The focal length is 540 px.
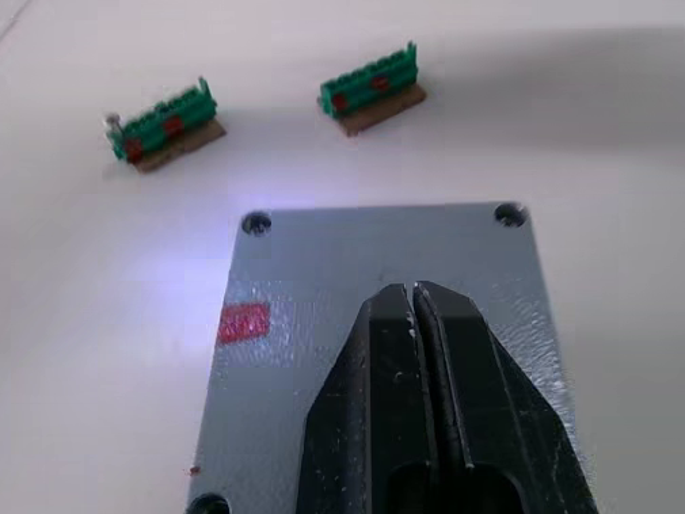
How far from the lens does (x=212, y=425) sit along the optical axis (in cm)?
10.4

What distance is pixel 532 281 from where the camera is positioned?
11.3 cm

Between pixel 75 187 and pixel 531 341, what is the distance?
205 mm

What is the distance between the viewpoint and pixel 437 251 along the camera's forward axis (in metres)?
0.120

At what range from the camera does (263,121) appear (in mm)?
247

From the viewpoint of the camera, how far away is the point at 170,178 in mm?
230

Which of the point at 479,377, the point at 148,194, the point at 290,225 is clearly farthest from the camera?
the point at 148,194

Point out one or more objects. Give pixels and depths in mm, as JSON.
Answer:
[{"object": "lid", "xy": [331, 289], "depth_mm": 122}]

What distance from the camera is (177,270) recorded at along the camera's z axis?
0.201 meters

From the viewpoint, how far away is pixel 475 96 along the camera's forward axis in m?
0.243

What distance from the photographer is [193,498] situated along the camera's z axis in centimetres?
9.7

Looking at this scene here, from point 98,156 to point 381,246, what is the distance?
0.175 m

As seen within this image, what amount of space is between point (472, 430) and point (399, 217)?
2.82 inches

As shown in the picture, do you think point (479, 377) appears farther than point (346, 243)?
No

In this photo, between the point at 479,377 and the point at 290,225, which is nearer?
the point at 479,377

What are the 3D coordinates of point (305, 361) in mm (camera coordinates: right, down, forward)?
(-8, 22, 112)

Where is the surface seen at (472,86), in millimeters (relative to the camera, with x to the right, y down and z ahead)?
(61, -80, 247)

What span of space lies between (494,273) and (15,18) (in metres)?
0.341
